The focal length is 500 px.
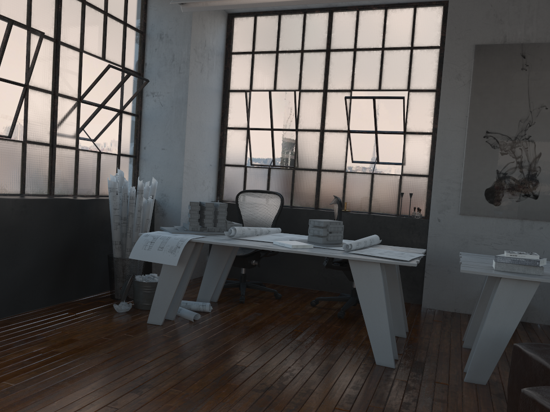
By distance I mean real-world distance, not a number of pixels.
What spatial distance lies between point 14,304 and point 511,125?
460cm

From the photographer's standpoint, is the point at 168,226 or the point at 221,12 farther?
the point at 221,12

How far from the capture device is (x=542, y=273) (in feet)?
9.86

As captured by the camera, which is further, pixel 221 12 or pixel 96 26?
pixel 221 12

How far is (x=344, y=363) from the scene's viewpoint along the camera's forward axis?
3.23 meters

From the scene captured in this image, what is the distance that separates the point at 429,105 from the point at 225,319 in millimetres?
3116

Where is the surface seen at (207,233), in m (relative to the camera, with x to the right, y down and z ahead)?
(-0.55, 0.22, 4.04)

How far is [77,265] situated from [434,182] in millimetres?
3488

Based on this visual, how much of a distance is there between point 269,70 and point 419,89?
5.74ft

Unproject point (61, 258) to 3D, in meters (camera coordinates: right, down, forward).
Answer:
(-1.81, 0.45, 4.23)

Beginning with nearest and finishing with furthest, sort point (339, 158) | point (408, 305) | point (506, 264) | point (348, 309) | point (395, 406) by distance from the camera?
point (395, 406), point (506, 264), point (348, 309), point (408, 305), point (339, 158)

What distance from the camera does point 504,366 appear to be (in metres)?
3.40

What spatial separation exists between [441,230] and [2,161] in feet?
13.1

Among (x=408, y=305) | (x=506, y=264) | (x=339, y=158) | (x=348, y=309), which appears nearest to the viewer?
(x=506, y=264)

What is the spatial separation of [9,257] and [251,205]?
2392 millimetres

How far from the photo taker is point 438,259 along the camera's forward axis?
16.4 ft

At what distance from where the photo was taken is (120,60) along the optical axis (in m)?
5.21

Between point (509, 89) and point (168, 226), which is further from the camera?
point (168, 226)

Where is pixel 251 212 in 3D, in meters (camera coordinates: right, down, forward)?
(-0.25, 0.07, 5.33)

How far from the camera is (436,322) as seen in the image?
4.49 m

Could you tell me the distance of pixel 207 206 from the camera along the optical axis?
4161 mm

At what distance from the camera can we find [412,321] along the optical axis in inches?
176

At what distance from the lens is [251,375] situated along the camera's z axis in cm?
292
